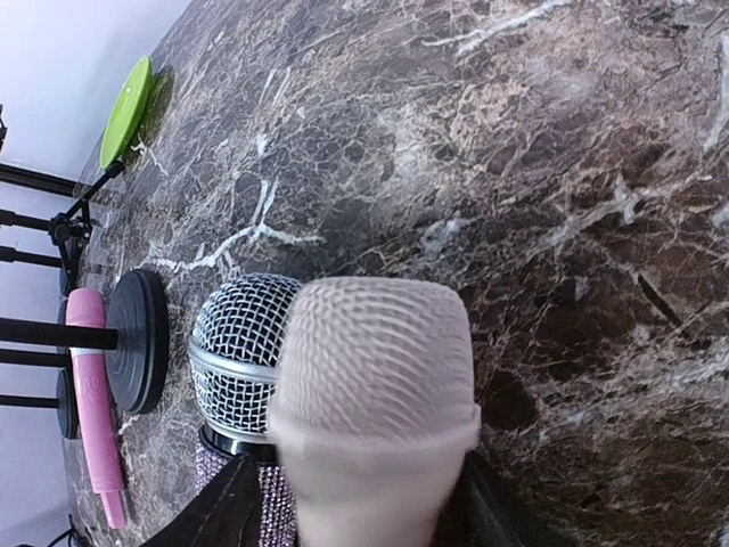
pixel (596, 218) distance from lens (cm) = 9
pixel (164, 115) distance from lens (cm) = 32
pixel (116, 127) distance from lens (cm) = 43
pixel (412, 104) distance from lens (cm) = 13
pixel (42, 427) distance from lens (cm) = 56
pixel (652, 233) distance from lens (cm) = 8
